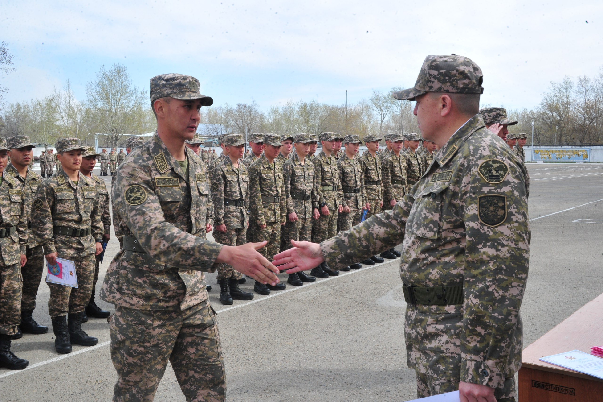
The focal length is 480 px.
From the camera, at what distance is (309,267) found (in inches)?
101

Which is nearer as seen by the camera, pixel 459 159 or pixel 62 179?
pixel 459 159

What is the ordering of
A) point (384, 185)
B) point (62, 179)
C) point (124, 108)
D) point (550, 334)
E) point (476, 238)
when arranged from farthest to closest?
1. point (124, 108)
2. point (384, 185)
3. point (62, 179)
4. point (550, 334)
5. point (476, 238)

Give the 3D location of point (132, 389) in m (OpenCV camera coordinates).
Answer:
(-0.90, 1.00, 2.52)

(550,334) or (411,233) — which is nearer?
(411,233)

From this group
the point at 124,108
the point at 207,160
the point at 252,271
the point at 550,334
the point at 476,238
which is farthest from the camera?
the point at 124,108

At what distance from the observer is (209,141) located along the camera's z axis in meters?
70.9

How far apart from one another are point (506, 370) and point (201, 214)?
1.77 meters

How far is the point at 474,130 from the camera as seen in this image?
2.06m

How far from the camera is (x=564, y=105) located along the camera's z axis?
7062cm

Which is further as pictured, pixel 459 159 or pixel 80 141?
pixel 80 141

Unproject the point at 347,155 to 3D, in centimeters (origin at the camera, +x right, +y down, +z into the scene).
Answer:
(86, -85, 881)

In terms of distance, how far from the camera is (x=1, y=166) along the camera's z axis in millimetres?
4770

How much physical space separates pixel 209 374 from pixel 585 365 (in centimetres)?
198

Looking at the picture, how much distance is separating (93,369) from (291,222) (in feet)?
13.7

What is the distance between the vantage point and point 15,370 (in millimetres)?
4168

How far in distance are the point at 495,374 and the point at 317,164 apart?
6.69 meters

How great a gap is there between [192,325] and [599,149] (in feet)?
218

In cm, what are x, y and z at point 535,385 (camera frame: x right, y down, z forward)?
(127, 100, 259)

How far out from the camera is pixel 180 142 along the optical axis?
273 centimetres

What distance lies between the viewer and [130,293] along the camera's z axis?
2521 millimetres

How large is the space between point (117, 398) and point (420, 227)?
1.83 meters

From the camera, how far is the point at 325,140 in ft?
27.7
